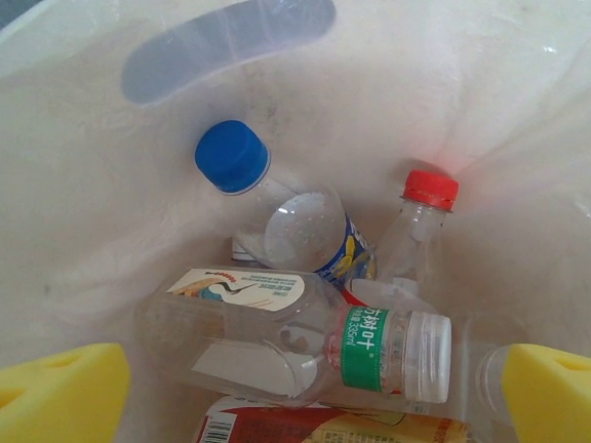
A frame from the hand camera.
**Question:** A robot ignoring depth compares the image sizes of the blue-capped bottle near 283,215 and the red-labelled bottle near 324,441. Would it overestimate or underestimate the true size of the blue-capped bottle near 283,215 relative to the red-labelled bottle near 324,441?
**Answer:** underestimate

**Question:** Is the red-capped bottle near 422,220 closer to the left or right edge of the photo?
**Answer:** right

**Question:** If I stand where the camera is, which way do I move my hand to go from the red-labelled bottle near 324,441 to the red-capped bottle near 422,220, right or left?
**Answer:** right

